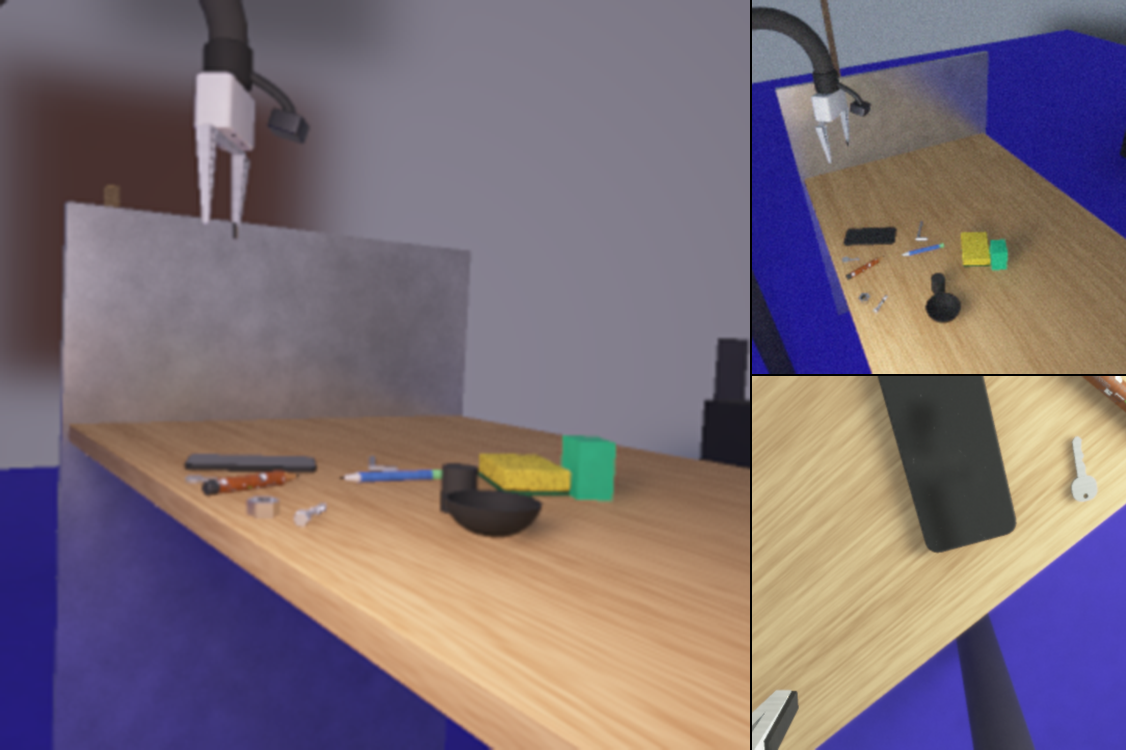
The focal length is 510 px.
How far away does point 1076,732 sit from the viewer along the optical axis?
1.357 meters

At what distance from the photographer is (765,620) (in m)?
0.416

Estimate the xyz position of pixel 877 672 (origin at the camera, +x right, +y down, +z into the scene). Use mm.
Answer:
(-53, 93, 432)

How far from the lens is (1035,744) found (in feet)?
4.470

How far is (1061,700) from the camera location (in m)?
1.329

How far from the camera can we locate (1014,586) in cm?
41.5

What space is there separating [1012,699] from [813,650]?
18.94 inches

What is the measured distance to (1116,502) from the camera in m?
0.399

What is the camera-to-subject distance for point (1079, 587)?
1.245 metres

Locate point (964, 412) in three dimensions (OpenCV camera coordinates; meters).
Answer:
(0.019, -0.109, 0.369)

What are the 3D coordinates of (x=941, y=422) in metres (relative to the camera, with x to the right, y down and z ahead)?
(0.002, -0.103, 0.370)

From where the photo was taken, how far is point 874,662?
429 millimetres

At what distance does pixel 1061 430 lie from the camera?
38.3cm

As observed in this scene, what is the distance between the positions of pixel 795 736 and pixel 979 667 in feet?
1.700
